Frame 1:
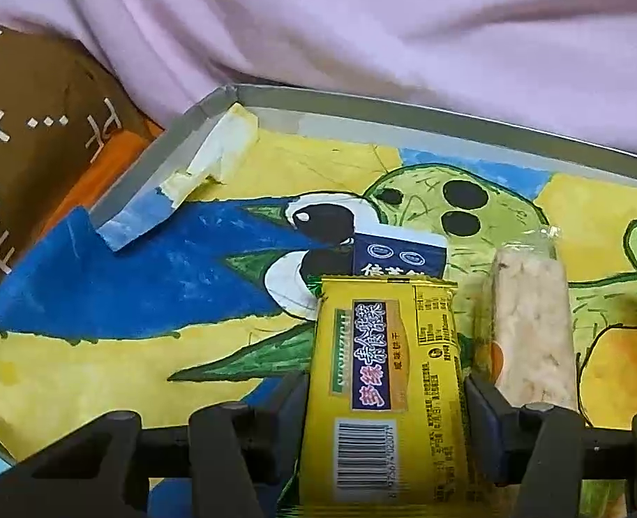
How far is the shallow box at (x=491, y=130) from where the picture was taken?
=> 27.8 cm
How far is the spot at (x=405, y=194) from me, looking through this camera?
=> 28.1 cm
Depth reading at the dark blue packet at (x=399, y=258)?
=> 23.7 cm
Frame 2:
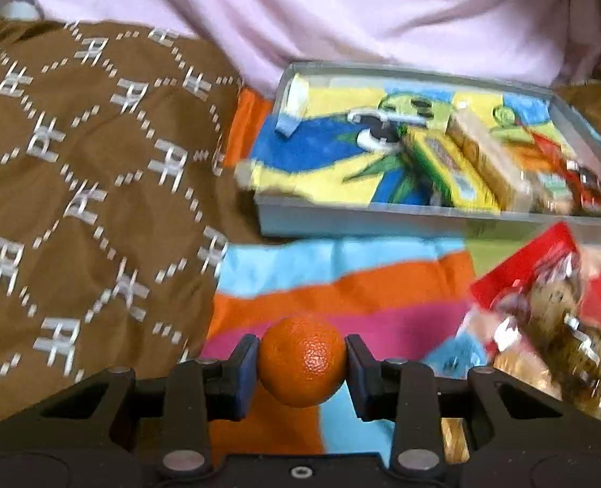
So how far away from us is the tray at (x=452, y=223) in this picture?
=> 28.4 cm
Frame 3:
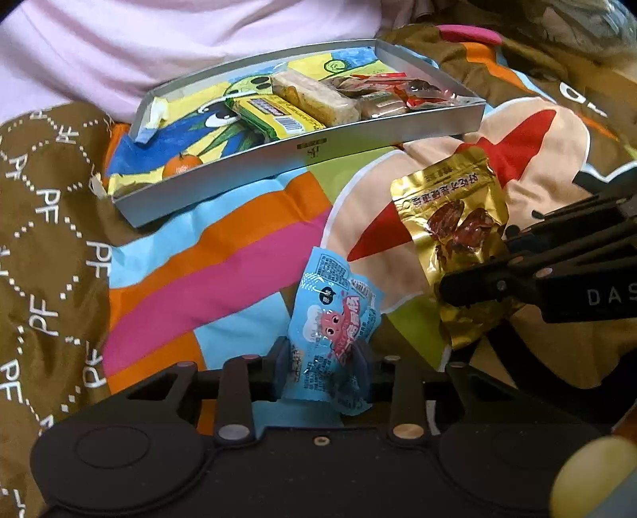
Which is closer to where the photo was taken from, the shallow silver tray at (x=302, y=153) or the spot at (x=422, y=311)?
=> the spot at (x=422, y=311)
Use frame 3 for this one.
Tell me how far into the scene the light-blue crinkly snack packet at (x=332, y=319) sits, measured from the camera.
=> 15.9 cm
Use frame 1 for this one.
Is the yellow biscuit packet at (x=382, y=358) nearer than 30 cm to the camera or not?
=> yes
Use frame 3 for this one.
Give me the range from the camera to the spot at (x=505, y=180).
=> 21.1 cm
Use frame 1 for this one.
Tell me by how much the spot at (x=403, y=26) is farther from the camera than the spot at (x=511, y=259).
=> 8.9 cm
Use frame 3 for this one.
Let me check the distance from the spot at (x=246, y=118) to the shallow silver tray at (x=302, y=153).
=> 7.2 cm
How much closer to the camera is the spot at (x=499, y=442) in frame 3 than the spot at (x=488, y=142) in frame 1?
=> 23.5 cm
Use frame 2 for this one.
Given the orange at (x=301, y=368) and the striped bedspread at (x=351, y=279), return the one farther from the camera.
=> the striped bedspread
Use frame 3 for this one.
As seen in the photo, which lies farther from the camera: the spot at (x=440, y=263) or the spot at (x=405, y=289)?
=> the spot at (x=405, y=289)
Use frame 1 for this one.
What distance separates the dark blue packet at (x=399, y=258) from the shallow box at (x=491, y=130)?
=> 10.3 cm
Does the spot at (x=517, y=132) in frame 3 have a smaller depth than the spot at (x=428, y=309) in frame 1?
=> no
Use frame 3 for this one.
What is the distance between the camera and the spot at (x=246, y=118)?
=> 23.6 cm
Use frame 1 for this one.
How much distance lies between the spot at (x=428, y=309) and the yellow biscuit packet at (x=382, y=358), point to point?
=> 2.4 cm
